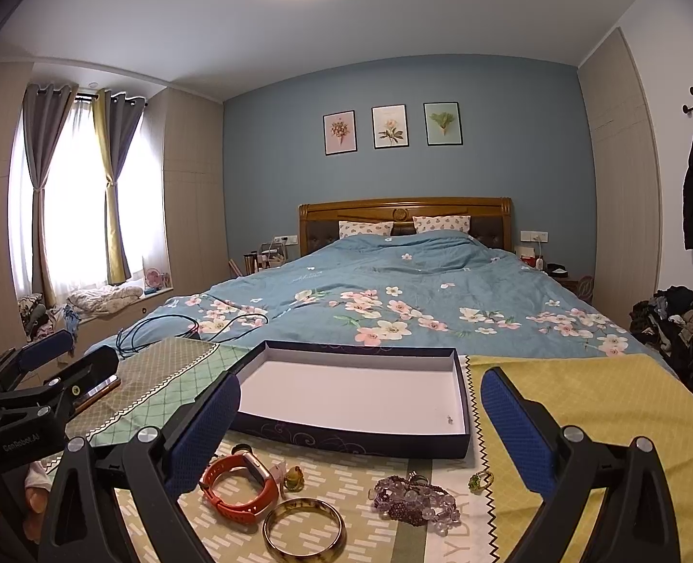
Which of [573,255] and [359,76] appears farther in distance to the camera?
[359,76]

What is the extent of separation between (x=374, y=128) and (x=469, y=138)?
0.811 m

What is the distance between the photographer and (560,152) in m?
1.838

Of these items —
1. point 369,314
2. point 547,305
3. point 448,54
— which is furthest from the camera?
point 448,54

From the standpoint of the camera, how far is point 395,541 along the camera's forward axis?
148 millimetres

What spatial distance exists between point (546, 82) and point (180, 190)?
345.1 centimetres

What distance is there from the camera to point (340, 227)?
2.409m

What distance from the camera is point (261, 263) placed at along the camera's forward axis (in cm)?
265.0

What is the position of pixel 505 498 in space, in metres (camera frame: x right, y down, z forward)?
(0.126, 0.174, 0.164)

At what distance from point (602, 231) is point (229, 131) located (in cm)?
375.7

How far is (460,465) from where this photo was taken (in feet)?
0.707

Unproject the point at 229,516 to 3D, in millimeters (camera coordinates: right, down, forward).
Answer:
(-95, 183, 165)

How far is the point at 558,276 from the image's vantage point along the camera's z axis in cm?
191.8

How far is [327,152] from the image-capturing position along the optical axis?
2.488 meters

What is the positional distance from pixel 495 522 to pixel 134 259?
9.882ft

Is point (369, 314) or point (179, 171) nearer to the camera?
point (369, 314)

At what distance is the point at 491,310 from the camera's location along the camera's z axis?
896 millimetres

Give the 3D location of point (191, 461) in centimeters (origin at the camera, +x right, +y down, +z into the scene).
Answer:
(-4.5, 5.0, 6.4)

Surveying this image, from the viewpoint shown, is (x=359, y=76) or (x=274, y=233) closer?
(x=359, y=76)

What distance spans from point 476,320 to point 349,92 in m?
2.381

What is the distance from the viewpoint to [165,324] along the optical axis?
87.7cm

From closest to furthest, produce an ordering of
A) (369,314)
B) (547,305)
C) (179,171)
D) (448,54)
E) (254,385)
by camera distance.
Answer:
1. (254,385)
2. (369,314)
3. (547,305)
4. (448,54)
5. (179,171)

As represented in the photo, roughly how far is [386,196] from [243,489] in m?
2.424
